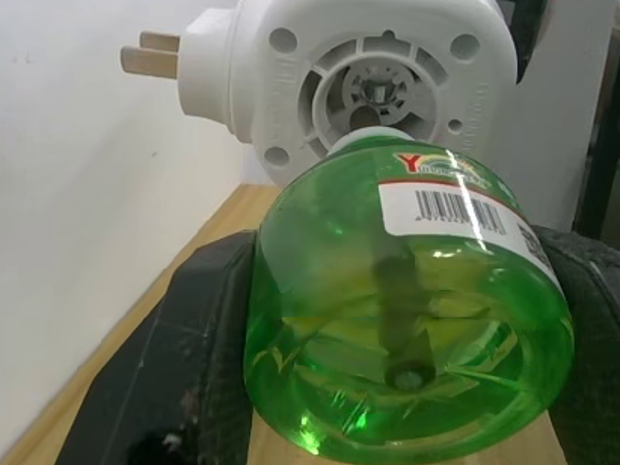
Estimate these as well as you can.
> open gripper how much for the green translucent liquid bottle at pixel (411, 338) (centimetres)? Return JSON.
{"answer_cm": 4.0}
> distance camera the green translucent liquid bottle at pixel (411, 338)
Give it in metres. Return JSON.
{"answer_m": 0.074}
